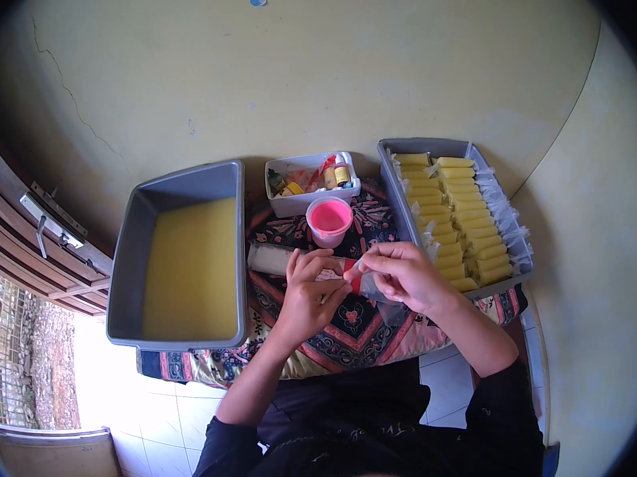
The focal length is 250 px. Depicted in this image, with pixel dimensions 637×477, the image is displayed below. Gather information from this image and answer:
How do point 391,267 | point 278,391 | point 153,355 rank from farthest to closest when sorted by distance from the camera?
1. point 278,391
2. point 153,355
3. point 391,267

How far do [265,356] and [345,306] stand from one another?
0.686 ft

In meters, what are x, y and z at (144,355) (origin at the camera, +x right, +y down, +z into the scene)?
(-0.387, 0.261, 0.395)

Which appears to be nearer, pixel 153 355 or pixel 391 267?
pixel 391 267

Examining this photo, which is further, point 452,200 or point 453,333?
point 452,200

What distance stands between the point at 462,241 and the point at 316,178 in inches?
15.08

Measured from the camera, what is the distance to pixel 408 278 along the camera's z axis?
0.277 metres

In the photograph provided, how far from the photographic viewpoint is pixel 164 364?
1.287 ft

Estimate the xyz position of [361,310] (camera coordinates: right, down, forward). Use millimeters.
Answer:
(87, 144, 469)

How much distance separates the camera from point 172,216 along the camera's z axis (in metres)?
0.553

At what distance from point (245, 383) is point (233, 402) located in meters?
0.046

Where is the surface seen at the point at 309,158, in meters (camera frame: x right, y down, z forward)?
(-0.019, -0.185, 0.544)

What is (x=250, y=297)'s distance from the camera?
1.531 ft

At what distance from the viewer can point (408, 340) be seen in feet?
1.427

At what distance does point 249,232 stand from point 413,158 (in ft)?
1.421

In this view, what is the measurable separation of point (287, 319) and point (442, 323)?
213mm

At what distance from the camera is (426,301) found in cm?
27.6

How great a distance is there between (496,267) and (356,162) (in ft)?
1.456

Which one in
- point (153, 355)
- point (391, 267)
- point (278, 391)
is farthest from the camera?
point (278, 391)

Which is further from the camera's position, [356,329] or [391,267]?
[356,329]

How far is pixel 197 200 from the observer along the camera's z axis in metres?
0.550

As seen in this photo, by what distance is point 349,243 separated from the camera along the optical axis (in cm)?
53.2

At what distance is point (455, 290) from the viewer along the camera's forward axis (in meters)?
0.274
